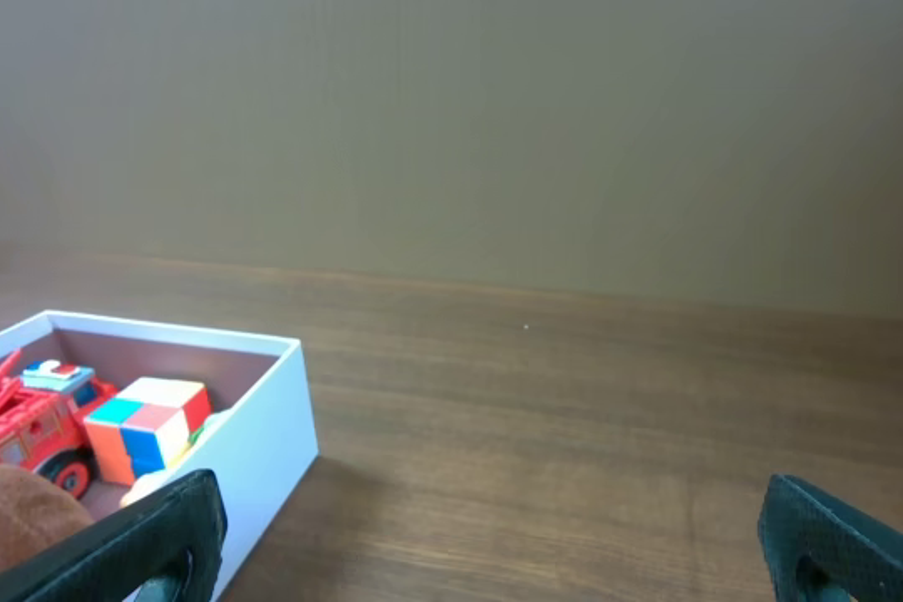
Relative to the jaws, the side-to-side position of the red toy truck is 11 inches left.
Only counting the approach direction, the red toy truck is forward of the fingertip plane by 7 inches.
